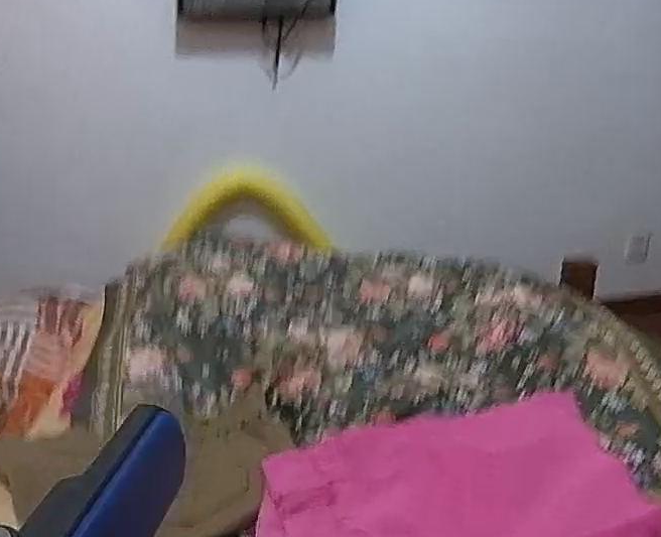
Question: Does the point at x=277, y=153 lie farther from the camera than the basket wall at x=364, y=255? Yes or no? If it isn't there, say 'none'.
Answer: none

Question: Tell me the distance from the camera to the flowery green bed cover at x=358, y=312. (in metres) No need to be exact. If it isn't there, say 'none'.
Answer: 0.9m

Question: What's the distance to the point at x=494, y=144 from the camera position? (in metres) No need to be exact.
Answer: 1.7m

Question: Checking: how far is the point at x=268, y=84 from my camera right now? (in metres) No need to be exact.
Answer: 1.6m

